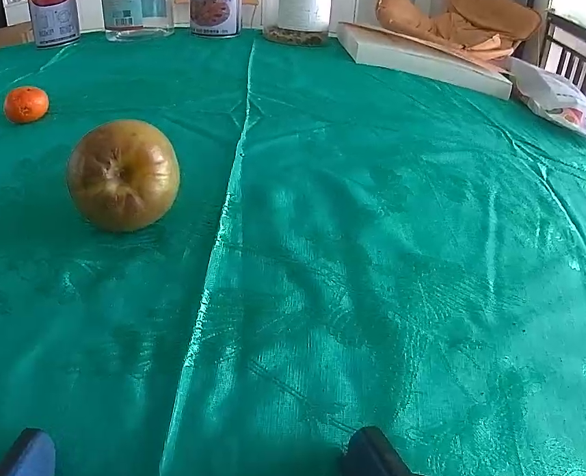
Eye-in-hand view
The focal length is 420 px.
Q: What's the straight distance from pixel (462,39) over to pixel (364,15)? Use centimeters. Number only.
A: 98.5
Q: What's the straight distance from pixel (403,254) over to pixel (304,202)? Use centimeters. Number only.
A: 5.4
Q: What's the straight distance from pixel (474,89) over to pixel (22,390)? Use centimeters. Number only.
A: 52.8
